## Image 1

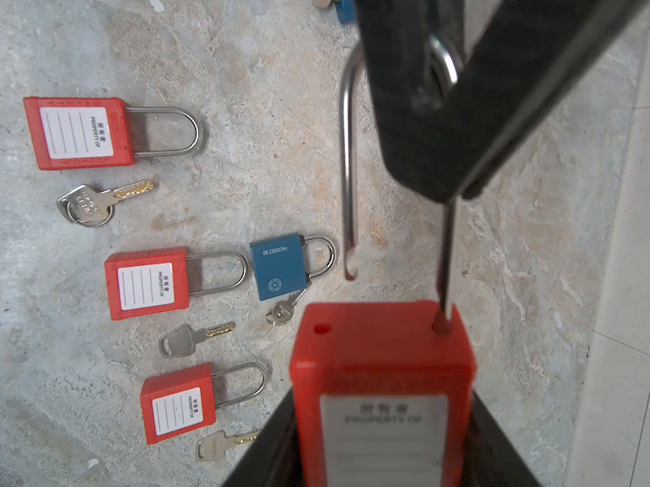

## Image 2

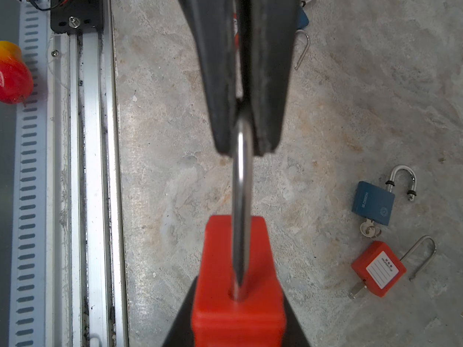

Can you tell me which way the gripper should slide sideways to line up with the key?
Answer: right
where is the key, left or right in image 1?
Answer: left
